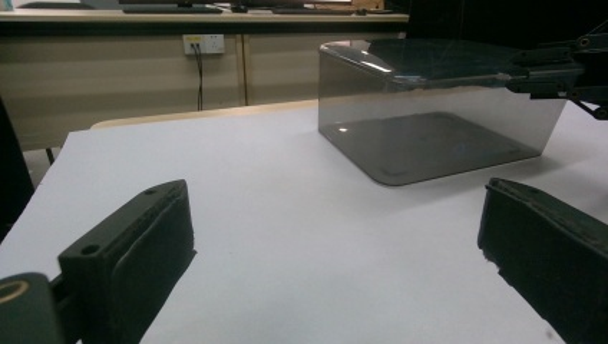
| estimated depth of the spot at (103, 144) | 36 cm. |
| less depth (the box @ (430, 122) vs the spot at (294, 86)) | The box @ (430, 122). |
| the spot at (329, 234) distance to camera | 23 cm. |
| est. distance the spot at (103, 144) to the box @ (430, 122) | 35 cm. |
